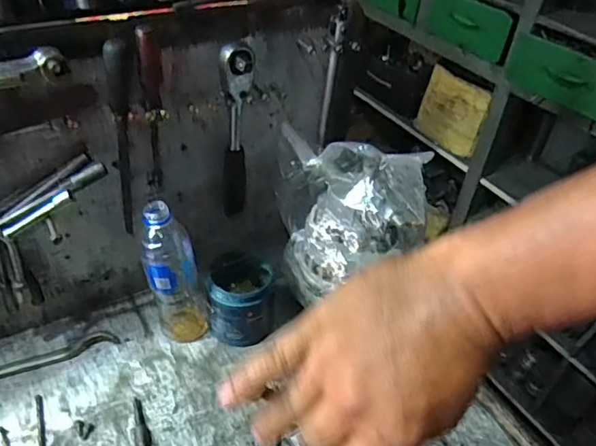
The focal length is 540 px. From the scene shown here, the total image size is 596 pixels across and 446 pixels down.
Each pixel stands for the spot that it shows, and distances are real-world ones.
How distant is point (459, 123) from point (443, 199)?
10.28 inches

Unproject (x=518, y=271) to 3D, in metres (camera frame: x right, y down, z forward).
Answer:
(0.110, 0.024, 0.266)

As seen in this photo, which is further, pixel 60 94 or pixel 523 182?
pixel 523 182

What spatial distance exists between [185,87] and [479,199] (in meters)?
1.09

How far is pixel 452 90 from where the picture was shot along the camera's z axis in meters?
1.48

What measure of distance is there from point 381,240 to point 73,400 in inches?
16.77

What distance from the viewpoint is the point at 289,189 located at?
0.71 metres

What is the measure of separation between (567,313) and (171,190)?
0.55 m

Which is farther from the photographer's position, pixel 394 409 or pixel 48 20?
pixel 48 20

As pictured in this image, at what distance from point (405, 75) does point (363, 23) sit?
0.21m

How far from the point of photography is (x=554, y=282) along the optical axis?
26.1 cm

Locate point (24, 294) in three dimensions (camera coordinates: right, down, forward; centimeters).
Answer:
(-31.3, 8.1, 61.3)

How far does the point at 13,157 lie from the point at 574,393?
60.30 inches

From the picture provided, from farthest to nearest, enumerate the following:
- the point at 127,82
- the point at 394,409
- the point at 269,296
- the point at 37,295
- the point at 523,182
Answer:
the point at 523,182 → the point at 269,296 → the point at 37,295 → the point at 127,82 → the point at 394,409

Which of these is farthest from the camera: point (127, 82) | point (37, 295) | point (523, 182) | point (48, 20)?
point (523, 182)

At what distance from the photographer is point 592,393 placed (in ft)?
4.80

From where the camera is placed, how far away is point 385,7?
5.118 ft

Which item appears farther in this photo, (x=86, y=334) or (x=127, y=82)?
(x=86, y=334)

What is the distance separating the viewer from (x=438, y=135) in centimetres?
156.0

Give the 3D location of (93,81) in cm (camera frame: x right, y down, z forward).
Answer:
(-21.3, -14.8, 55.8)

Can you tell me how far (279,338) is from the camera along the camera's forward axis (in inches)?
11.62

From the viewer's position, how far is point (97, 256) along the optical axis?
721mm

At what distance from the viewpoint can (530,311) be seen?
0.27 metres
